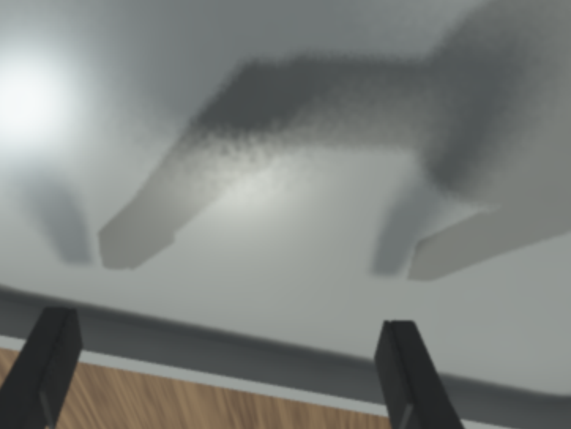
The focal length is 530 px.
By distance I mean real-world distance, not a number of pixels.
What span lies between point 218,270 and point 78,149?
60mm

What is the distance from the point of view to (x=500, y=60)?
0.137 meters

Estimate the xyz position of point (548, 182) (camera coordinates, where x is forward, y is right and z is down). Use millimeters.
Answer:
(160, 76, -10)

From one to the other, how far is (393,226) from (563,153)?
51 mm

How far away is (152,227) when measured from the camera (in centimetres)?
16.2

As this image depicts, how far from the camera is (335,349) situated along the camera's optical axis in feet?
0.655

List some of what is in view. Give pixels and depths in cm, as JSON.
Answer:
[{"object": "tray", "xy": [267, 138], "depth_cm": 14.6}]

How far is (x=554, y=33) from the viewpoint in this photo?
13.4 cm

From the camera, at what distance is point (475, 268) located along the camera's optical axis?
0.588 ft

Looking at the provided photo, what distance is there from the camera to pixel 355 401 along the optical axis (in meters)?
0.195

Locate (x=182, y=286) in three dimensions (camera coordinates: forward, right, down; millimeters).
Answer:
(177, -35, 24)

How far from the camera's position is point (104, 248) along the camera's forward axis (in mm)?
166

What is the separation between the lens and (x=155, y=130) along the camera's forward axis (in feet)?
0.467
